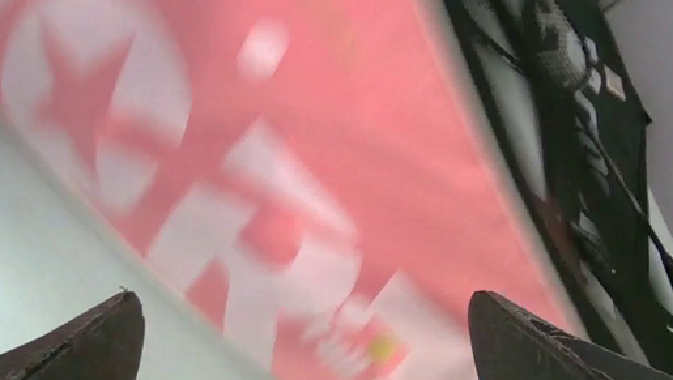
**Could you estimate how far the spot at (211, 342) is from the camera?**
approximately 295 millimetres

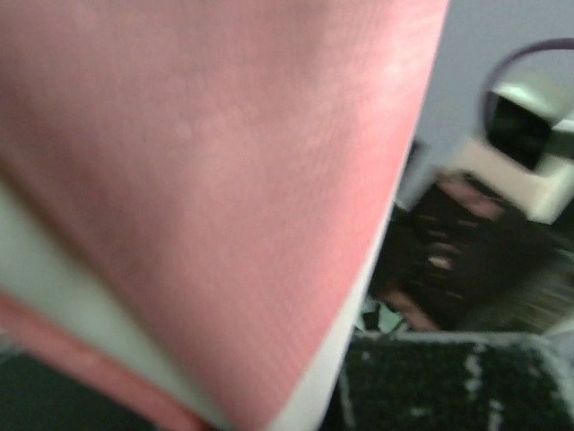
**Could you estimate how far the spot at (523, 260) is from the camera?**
approximately 200 millimetres

